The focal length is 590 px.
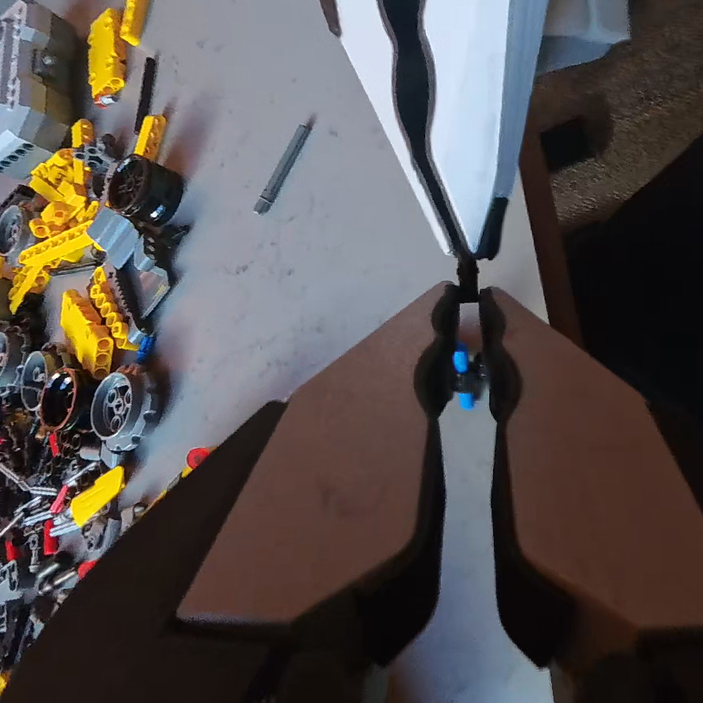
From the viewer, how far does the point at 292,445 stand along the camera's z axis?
9.1 centimetres

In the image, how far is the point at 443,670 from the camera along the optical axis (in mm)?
180

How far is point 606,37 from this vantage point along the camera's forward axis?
13.5 cm

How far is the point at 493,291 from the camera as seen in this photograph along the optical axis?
4.88 inches

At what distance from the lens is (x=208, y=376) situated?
0.281 metres

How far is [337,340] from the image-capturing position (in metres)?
0.235

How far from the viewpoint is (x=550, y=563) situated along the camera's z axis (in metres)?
0.067

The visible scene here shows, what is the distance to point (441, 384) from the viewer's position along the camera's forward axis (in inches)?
4.13

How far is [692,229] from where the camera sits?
0.266 meters

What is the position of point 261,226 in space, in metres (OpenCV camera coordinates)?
(-0.036, -0.056, 0.278)
